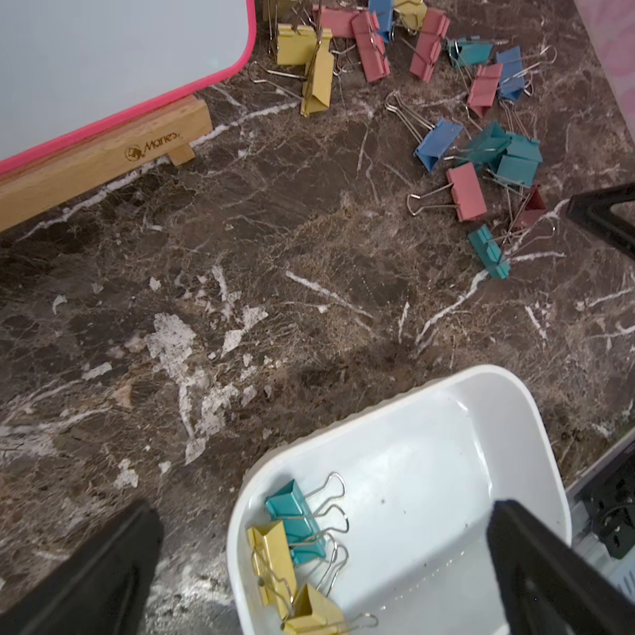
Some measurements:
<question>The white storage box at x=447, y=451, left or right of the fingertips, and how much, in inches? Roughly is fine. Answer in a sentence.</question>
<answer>To line the gripper up with the white storage box at x=447, y=451, it needs to move 4 in right.</answer>
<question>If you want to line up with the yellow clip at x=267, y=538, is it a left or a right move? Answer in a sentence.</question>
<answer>The yellow clip at x=267, y=538 is positioned to the gripper's left.</answer>
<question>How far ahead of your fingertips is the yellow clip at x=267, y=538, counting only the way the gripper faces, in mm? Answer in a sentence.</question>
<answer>Looking down the gripper's axis, the fingertips are behind the yellow clip at x=267, y=538 by 84 mm.</answer>
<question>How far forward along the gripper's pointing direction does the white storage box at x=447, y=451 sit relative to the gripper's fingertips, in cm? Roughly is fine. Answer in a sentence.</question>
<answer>Along where the gripper points, the separation between its tips and the white storage box at x=447, y=451 is 17 cm.</answer>
